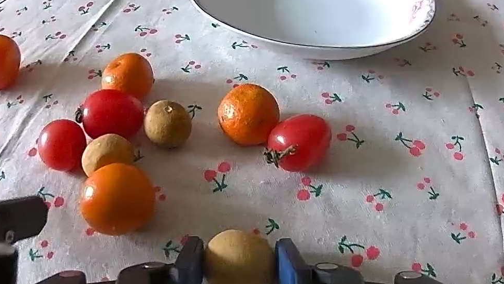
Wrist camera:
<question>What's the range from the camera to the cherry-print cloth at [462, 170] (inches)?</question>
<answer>I'd say 7.6 in.</answer>
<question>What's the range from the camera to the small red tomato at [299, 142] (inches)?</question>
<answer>I'd say 7.3 in.</answer>
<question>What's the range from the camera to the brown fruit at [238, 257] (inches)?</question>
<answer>I'd say 5.2 in.</answer>
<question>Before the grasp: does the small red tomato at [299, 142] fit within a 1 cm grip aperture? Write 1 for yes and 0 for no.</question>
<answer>0</answer>
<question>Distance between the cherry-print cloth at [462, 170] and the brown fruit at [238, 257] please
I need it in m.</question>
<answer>About 0.144 m.</answer>
